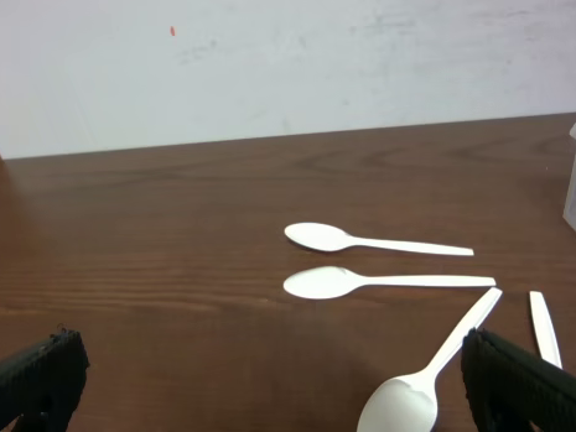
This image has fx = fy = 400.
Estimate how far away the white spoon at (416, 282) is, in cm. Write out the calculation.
Real size ≈ 17.0 cm
Edge pixels: (284, 282), (494, 282)
Size in pixels = 494 - 284 = 210 px
Depth = focal length × real size / size in pixels = 400 × 17.0 / 210 = 32.4 cm
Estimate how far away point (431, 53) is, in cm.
51.8
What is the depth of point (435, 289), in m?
0.321
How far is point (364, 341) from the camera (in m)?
0.289
